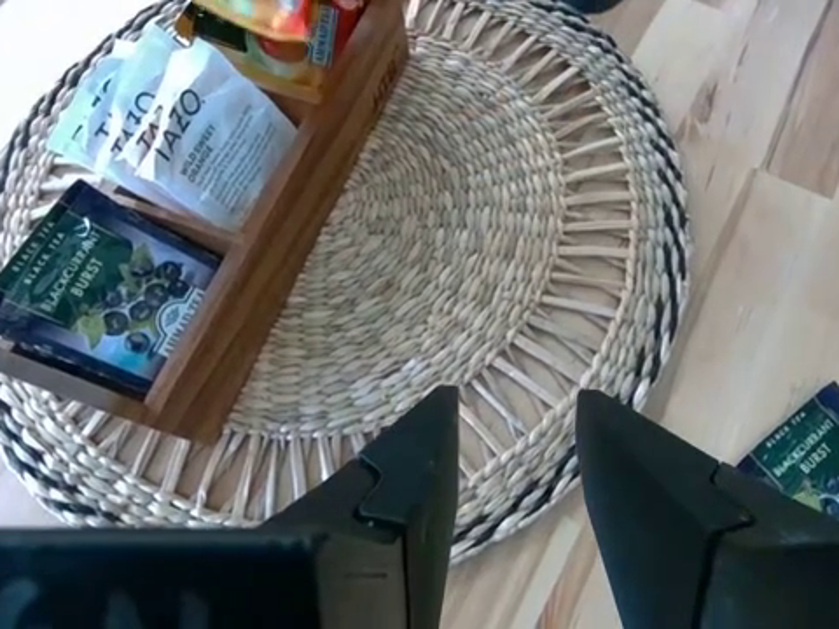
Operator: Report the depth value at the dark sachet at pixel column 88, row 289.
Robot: 22.3 centimeters
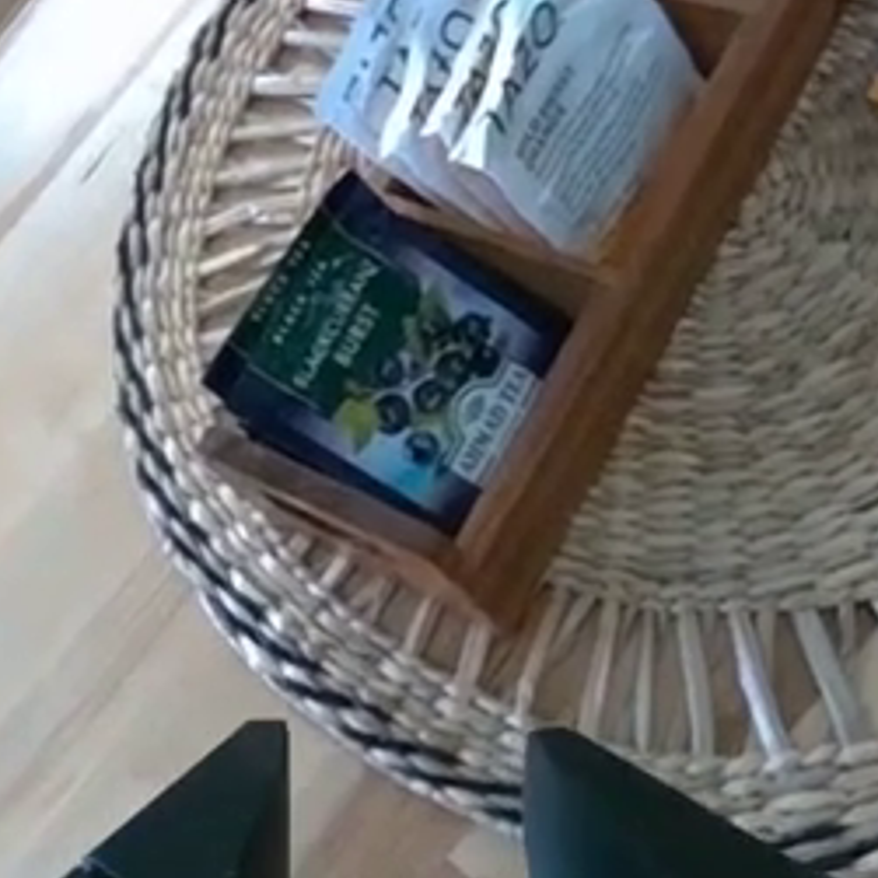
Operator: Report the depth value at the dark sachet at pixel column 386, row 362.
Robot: 28.2 centimeters
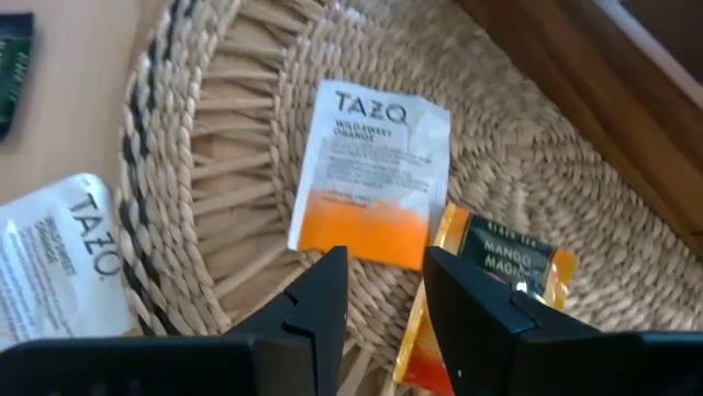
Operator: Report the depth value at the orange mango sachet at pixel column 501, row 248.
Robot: 15.5 centimeters
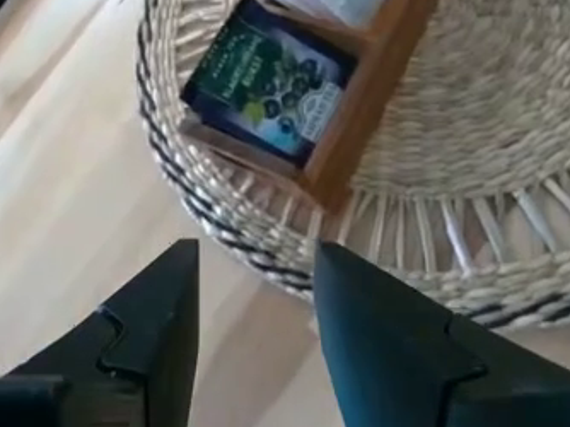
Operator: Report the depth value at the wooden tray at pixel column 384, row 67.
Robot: 28.7 centimeters
